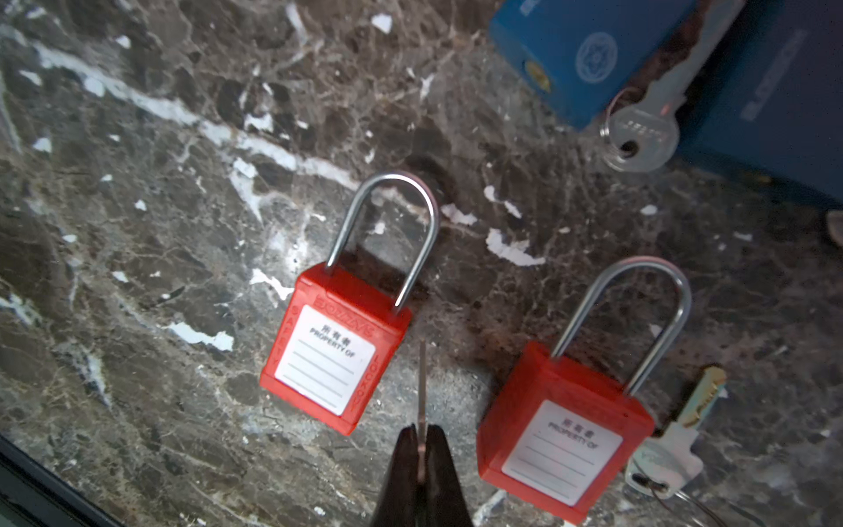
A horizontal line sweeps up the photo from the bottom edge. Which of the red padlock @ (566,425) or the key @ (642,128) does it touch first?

the red padlock

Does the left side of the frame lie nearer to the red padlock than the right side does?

no

